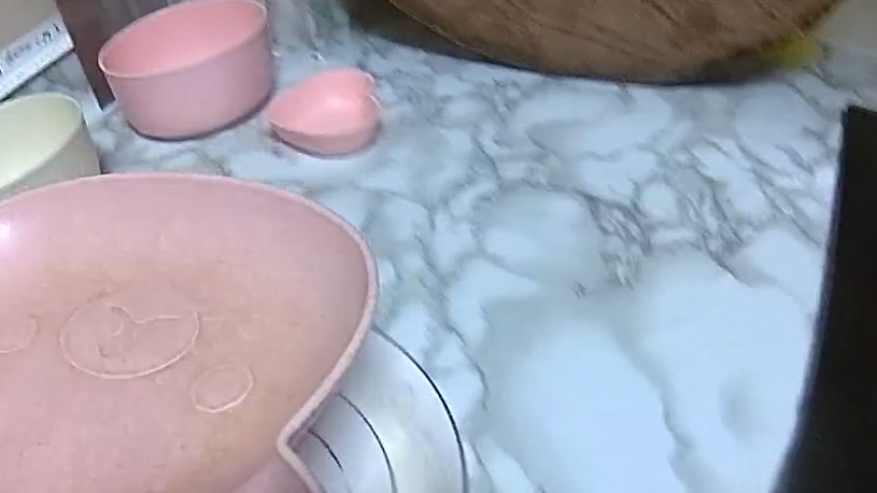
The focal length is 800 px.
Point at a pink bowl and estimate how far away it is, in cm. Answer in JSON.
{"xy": [185, 70], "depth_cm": 44.3}
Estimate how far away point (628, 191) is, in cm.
37.8
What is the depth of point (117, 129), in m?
0.523
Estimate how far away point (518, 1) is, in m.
0.437
